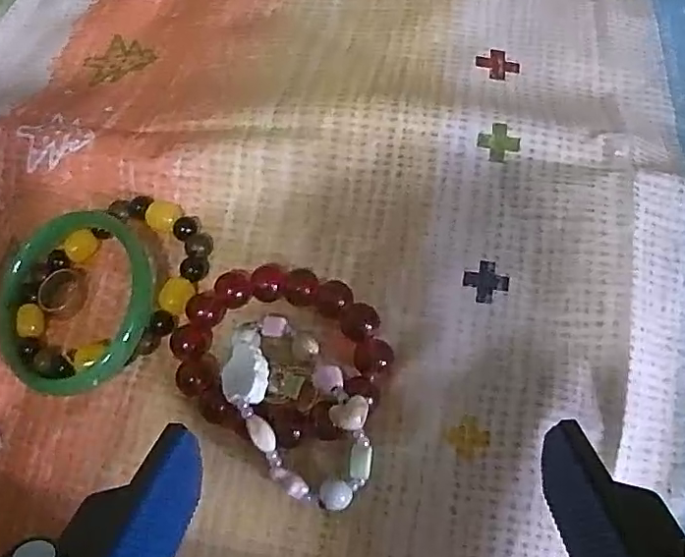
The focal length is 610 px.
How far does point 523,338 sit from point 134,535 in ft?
0.489

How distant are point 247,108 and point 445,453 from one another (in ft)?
0.517

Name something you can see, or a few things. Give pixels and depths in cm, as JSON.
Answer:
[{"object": "striped woven cloth", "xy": [578, 234], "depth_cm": 20.8}]

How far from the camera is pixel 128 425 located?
20.1cm

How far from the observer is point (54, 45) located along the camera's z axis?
0.966 ft

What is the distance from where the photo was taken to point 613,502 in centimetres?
8.7

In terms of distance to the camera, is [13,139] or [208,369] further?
[13,139]

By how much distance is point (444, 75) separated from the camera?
25.4 cm

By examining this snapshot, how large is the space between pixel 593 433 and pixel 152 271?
0.548ft

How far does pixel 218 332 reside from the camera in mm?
212

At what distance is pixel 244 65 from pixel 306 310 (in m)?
0.124

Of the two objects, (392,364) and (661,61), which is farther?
(661,61)

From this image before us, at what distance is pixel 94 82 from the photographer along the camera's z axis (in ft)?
0.914

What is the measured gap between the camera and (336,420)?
0.184m

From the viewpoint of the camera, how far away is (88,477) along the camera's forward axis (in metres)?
0.192

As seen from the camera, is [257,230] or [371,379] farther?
[257,230]

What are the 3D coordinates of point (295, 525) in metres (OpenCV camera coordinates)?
(-0.016, 0.079, 0.182)

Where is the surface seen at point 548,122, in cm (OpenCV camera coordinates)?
(8.3, -6.3, 22.9)
